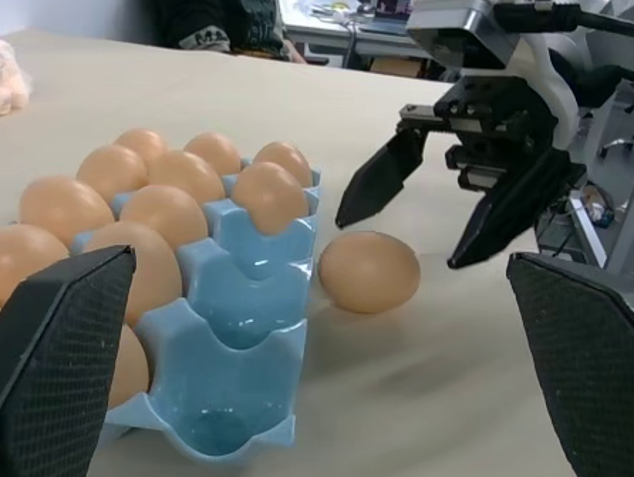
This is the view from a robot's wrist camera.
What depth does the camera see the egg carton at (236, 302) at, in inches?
Around 9.2 inches.

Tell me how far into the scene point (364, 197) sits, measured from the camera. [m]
Close to 0.328 meters.

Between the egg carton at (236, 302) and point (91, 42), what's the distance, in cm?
Looks like 87.3 centimeters.

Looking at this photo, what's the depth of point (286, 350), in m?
Depth: 0.195 meters.

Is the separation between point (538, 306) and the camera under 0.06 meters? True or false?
false

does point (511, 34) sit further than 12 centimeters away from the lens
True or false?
true

